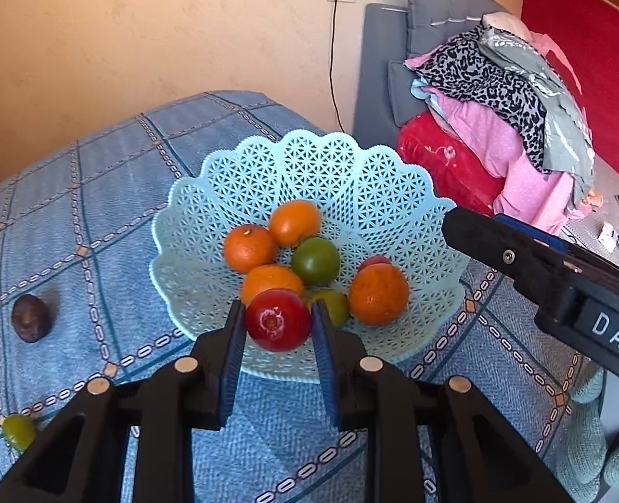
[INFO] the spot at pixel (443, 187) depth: 123.2 cm
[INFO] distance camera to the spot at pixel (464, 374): 17.9 cm
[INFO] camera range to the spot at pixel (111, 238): 23.8 cm
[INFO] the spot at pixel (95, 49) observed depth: 59.5 cm
